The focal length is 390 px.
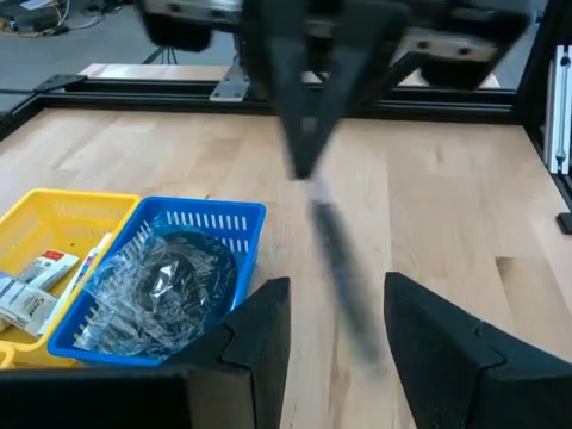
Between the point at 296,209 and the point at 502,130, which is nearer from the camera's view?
the point at 296,209

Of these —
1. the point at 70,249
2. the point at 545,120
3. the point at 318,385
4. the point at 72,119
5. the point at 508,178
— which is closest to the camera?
the point at 318,385

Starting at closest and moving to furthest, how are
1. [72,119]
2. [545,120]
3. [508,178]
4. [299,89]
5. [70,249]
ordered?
[299,89], [70,249], [508,178], [545,120], [72,119]

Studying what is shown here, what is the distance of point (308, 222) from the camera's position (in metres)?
0.39

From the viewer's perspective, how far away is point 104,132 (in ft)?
1.80

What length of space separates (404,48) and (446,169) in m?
0.29

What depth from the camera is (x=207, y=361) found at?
0.199ft

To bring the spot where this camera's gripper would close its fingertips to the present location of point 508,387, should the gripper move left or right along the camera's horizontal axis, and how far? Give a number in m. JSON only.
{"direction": "right", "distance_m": 0.017}

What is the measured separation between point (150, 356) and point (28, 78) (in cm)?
334.2

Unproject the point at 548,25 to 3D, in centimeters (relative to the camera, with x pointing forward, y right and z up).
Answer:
(42.3, 29.7, 21.3)

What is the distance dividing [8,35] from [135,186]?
427.5 cm

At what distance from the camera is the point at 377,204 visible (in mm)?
406

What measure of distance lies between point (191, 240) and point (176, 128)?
0.991 ft

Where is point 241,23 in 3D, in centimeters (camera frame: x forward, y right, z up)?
(17.3, -2.0, 8.5)

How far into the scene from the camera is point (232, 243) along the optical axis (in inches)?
13.81

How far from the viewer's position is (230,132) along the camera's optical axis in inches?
20.95

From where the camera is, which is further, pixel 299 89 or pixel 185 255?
pixel 185 255

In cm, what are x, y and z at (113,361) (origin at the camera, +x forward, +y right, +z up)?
(22.9, -10.2, -8.7)

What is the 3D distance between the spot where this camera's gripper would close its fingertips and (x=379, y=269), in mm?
244

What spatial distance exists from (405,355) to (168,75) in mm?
666

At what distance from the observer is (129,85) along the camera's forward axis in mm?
624

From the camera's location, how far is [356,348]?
0.29 metres

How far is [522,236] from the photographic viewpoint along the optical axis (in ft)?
1.19

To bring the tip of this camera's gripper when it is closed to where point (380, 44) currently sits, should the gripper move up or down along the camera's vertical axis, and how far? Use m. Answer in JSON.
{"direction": "up", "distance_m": 0.096}

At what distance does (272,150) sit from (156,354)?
0.31m

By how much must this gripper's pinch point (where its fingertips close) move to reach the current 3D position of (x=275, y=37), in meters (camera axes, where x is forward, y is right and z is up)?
(0.052, -0.018, 0.094)

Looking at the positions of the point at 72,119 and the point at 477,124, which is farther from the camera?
the point at 72,119
